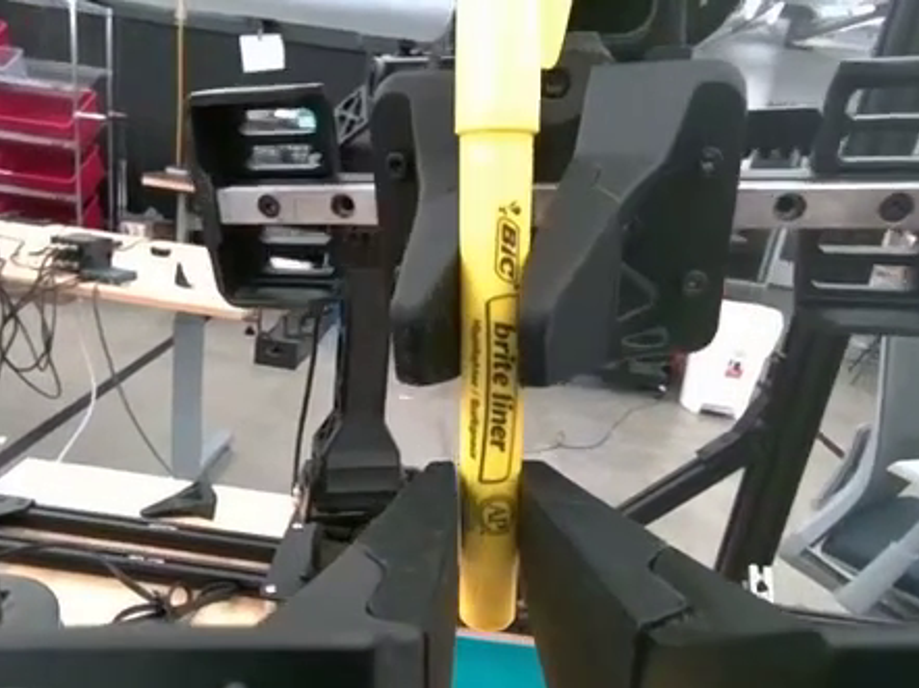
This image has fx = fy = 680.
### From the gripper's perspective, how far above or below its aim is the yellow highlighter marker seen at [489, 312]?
0.033 m up

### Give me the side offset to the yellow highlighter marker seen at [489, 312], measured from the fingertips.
0.002 m left

